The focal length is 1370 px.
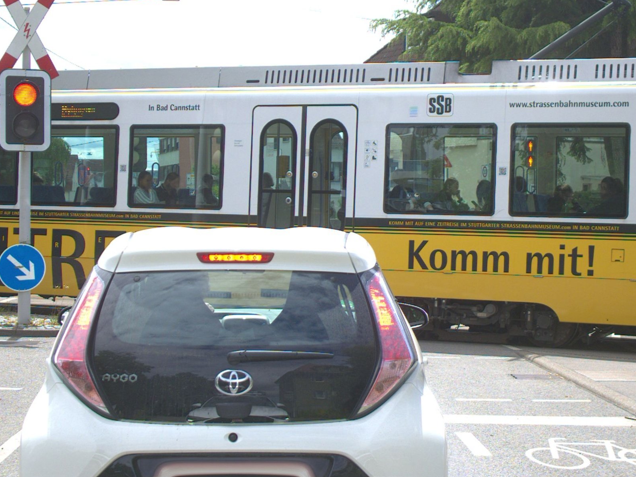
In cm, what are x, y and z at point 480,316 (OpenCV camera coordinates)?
(213, 101, 1794)

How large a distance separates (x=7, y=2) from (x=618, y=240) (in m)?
8.06

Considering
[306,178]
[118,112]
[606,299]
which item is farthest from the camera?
[306,178]

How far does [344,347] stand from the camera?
16.8ft

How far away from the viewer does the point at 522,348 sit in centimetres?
1770

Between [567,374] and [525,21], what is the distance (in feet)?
42.2

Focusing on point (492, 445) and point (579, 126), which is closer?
point (492, 445)

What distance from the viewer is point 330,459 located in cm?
492

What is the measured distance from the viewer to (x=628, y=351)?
17.8 m

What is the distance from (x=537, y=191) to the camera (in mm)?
19651

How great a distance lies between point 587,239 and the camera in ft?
56.0

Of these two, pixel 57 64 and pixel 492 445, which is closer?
pixel 492 445

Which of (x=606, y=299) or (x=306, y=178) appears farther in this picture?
(x=306, y=178)

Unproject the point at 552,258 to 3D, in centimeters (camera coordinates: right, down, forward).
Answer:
(294, 25, 1718)

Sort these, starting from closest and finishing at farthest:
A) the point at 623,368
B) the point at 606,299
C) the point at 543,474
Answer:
the point at 543,474 → the point at 623,368 → the point at 606,299

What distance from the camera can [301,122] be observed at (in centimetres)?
1851

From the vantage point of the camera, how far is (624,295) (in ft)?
55.5

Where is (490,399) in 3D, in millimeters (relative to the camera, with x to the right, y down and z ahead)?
(1519, 1412, 12104)

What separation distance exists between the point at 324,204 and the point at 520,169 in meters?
3.26

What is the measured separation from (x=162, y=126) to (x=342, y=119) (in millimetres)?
2748

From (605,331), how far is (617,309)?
0.56m

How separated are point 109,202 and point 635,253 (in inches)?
296

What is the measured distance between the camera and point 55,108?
1694 cm
